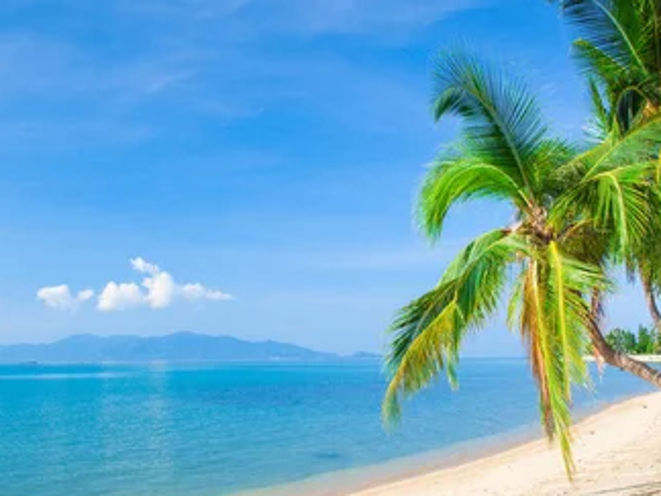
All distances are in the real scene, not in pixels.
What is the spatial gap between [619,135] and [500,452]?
15872mm

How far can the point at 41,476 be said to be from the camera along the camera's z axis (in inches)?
781

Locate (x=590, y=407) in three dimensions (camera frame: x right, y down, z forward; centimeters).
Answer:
(1380, 848, 3664)

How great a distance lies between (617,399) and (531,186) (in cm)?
4007

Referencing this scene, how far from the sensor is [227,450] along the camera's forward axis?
2462cm

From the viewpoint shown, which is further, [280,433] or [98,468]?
[280,433]

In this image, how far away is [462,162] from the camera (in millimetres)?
7696

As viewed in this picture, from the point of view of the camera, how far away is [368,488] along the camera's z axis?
1650 centimetres

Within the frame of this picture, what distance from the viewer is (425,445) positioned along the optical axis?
80.4 ft

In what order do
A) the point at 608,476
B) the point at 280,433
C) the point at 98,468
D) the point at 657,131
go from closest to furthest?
the point at 657,131 < the point at 608,476 < the point at 98,468 < the point at 280,433

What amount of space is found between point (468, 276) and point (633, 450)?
1105 cm

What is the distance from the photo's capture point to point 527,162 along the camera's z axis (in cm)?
753

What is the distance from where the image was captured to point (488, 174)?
25.0 ft

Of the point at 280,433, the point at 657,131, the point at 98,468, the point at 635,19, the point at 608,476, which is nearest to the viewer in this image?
the point at 657,131

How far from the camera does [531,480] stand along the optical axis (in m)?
13.7

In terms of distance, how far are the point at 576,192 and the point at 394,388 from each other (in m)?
2.74

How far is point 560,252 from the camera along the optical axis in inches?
290

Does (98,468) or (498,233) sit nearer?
(498,233)

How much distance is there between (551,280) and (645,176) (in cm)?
160

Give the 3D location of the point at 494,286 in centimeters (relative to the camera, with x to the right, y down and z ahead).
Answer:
(180, 43, 760)

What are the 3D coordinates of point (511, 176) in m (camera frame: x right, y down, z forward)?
(1.97, -0.77, 7.57)

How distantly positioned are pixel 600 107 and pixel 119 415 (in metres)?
36.9
